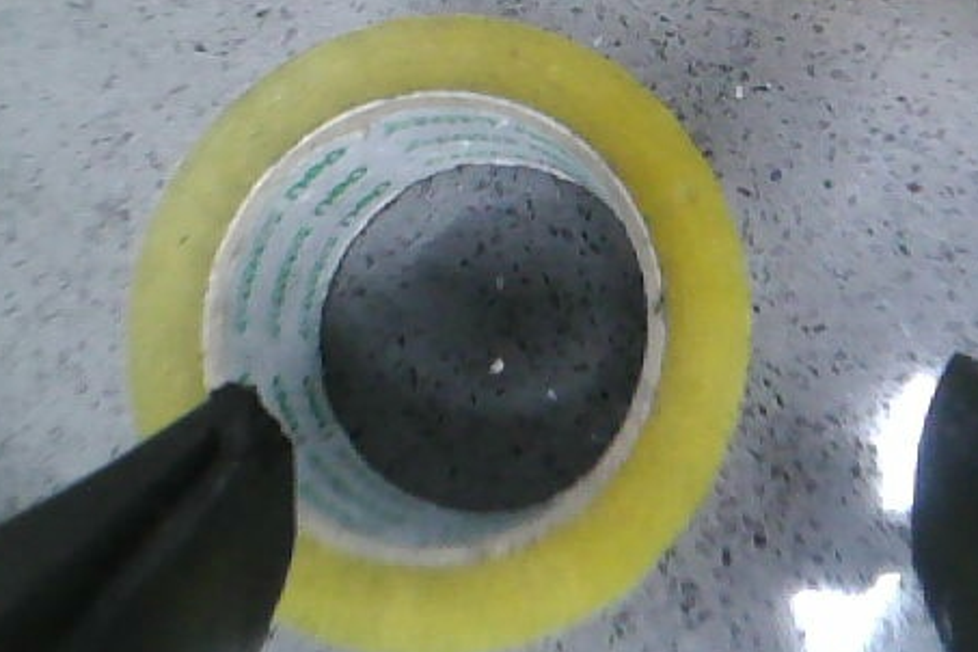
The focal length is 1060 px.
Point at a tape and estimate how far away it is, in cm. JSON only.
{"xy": [406, 100], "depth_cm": 19.3}
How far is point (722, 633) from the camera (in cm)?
21.9
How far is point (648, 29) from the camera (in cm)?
23.9
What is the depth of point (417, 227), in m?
0.238
